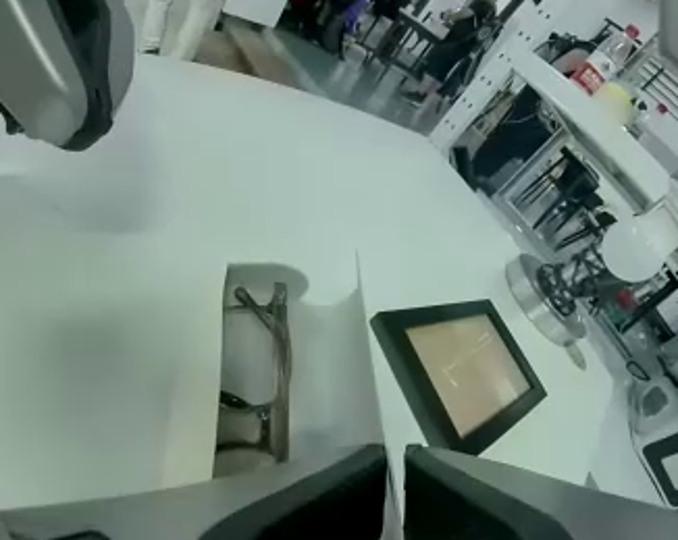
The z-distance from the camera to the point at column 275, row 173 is 0.28 metres.
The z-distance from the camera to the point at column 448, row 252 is 0.34 metres.
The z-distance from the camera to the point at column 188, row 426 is 0.12 metres.
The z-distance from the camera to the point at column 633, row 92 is 0.50 metres.
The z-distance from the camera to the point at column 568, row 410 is 0.26 metres.
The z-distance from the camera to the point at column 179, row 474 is 0.11 metres.
